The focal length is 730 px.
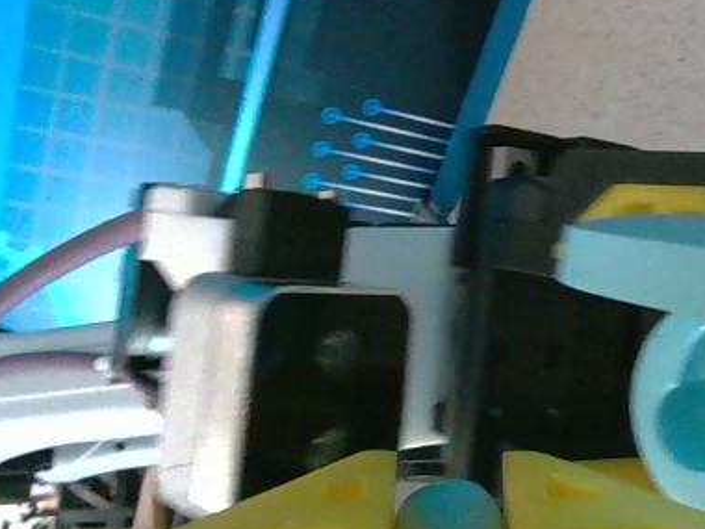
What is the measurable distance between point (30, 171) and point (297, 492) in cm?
68.9

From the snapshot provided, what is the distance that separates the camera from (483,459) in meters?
0.157

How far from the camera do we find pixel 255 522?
75 millimetres

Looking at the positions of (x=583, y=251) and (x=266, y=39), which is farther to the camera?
(x=266, y=39)

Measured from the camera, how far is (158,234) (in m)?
0.158

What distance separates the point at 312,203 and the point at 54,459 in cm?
35.8

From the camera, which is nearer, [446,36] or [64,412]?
[64,412]

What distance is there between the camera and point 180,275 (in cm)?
15.4

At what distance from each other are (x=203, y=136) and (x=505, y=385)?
0.608 metres

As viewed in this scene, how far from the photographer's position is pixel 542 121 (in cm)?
60.4

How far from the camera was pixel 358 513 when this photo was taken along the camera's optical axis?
7.5 centimetres

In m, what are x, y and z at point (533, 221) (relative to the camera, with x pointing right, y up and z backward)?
(0.037, 0.009, -0.145)

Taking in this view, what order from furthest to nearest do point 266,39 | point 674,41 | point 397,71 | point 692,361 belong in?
point 397,71
point 266,39
point 674,41
point 692,361

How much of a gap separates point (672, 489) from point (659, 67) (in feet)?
1.413

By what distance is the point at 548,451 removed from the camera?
0.524 ft

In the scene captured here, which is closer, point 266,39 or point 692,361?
point 692,361

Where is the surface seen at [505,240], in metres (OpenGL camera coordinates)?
(0.033, 0.005, -0.153)

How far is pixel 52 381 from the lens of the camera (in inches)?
13.39

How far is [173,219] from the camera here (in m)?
0.155

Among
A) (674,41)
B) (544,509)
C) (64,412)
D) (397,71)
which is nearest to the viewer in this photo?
(544,509)

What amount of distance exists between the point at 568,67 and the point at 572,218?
19.20 inches

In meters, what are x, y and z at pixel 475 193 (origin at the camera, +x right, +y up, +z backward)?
(0.029, 0.016, -0.166)

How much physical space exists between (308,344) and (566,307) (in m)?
0.065
